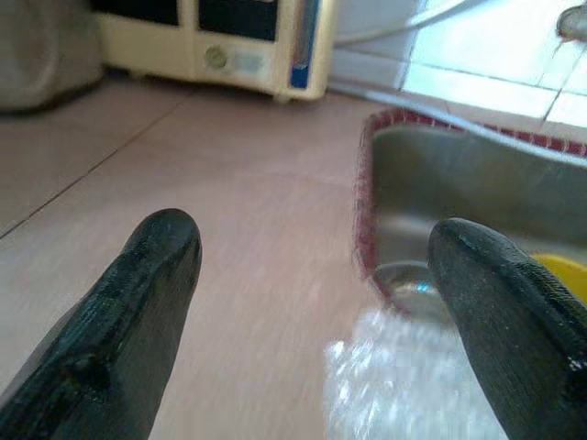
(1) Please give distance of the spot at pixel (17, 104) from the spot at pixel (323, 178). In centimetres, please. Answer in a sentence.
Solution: Measured in 3D, the distance from the spot at pixel (17, 104) to the spot at pixel (323, 178) is 24.2 centimeters.
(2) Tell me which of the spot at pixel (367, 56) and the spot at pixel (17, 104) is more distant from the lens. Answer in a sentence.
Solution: As for the spot at pixel (367, 56) and the spot at pixel (17, 104), the farther away is the spot at pixel (367, 56).
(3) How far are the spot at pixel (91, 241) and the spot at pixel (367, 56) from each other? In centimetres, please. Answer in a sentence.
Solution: Taking depth into account, the spot at pixel (91, 241) and the spot at pixel (367, 56) are 40.6 centimeters apart.
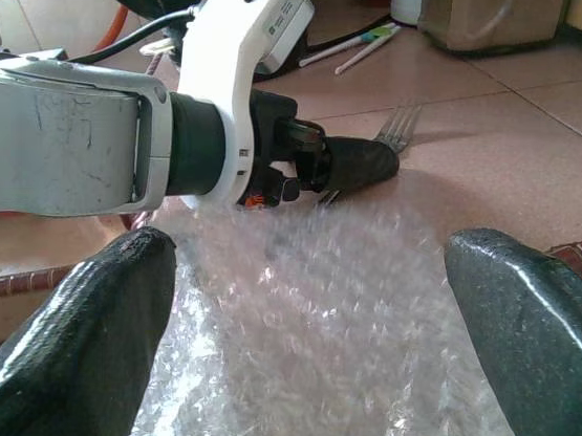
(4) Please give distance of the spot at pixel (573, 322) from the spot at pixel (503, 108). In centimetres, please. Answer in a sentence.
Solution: Measured in 3D, the distance from the spot at pixel (573, 322) to the spot at pixel (503, 108) is 32.5 centimeters.
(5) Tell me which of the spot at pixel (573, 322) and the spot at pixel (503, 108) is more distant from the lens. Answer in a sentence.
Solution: As for the spot at pixel (573, 322) and the spot at pixel (503, 108), the farther away is the spot at pixel (503, 108).
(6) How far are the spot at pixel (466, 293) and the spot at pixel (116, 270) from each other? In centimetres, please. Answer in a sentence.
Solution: Taking depth into account, the spot at pixel (466, 293) and the spot at pixel (116, 270) are 7.1 centimeters apart.
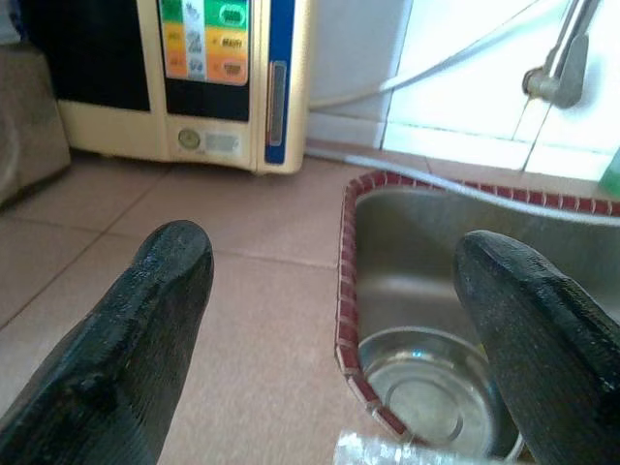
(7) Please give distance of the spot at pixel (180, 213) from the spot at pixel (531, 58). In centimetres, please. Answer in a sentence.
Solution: Measured in 3D, the distance from the spot at pixel (180, 213) to the spot at pixel (531, 58) is 42.7 centimeters.
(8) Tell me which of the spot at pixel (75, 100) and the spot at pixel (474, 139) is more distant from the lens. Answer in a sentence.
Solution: As for the spot at pixel (75, 100) and the spot at pixel (474, 139), the farther away is the spot at pixel (474, 139).
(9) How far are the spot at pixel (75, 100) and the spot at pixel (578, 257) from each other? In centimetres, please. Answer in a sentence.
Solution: Taking depth into account, the spot at pixel (75, 100) and the spot at pixel (578, 257) are 57.0 centimeters apart.
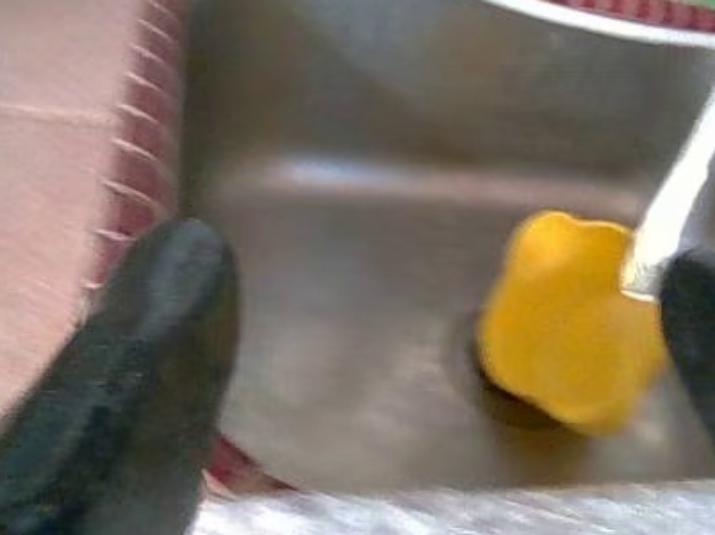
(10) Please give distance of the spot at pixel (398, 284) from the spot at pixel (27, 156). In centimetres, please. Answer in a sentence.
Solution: Measured in 3D, the distance from the spot at pixel (398, 284) to the spot at pixel (27, 156) is 24.4 centimeters.
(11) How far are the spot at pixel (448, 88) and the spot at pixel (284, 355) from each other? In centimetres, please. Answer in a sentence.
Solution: Taking depth into account, the spot at pixel (448, 88) and the spot at pixel (284, 355) are 19.7 centimeters apart.
